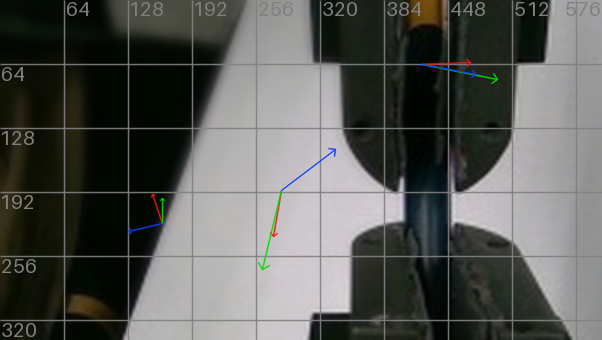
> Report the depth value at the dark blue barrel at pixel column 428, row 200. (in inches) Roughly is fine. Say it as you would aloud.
Four inches.
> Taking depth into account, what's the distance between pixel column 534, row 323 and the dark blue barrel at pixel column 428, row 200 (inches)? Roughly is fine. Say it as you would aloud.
One inch.
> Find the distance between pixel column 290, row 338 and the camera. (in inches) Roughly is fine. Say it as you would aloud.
Nine inches.
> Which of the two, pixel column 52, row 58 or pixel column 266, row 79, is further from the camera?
Pixel column 52, row 58.
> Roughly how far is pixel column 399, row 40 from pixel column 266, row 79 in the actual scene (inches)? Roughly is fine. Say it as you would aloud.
Eight inches.
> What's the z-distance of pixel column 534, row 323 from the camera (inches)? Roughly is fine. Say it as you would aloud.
Three inches.
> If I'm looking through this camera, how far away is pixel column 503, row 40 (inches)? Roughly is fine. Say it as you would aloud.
Three inches.
